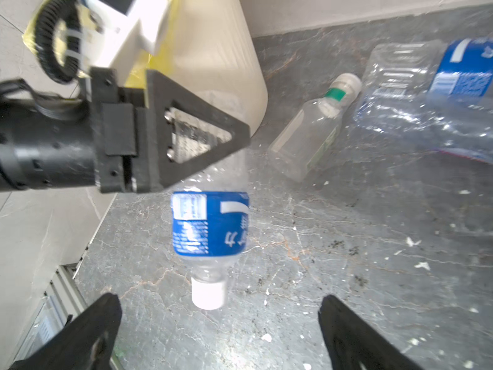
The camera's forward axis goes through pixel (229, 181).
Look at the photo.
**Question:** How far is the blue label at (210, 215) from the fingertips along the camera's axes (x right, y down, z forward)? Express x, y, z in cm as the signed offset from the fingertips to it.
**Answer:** (-0.6, -3.0, 5.9)

